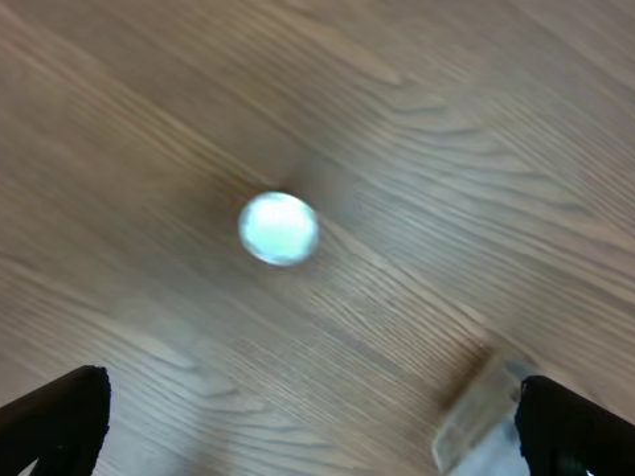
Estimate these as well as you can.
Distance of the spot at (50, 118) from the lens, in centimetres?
about 32.3 cm
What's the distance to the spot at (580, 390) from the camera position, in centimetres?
about 37.0 cm
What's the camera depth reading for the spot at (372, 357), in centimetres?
about 35.8 cm
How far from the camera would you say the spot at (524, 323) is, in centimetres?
about 35.9 cm
